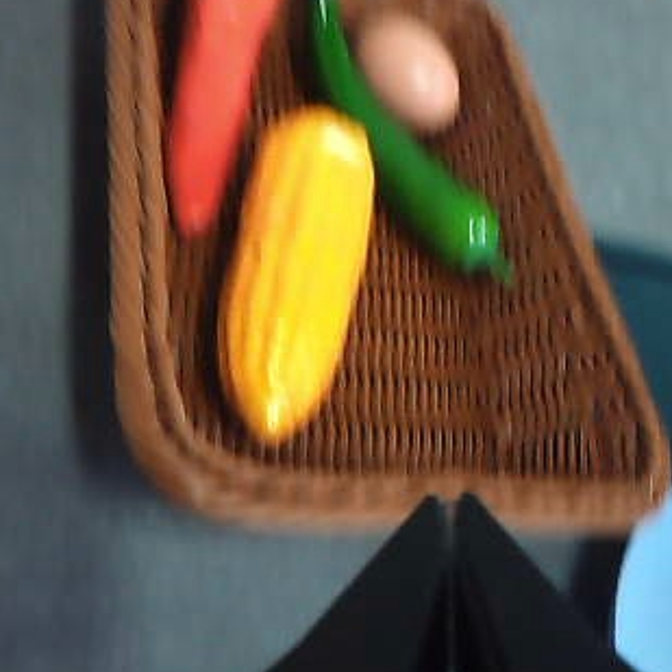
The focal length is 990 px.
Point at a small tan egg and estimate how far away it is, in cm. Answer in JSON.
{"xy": [407, 72], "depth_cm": 45.0}
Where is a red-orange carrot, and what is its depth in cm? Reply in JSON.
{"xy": [220, 64], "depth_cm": 37.4}
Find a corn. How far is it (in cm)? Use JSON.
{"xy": [296, 275], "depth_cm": 32.5}
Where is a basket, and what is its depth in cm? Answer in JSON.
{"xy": [544, 392], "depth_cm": 38.9}
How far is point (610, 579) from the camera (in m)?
0.396
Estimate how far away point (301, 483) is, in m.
0.268
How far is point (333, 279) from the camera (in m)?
0.333
